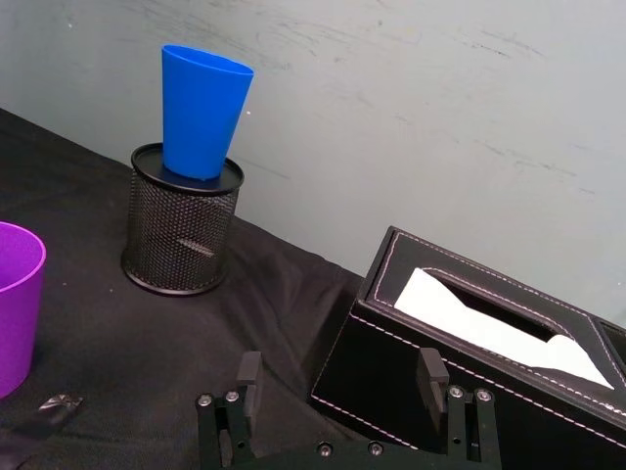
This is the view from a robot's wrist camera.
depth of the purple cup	0.17 metres.
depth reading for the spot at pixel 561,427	0.20 metres.
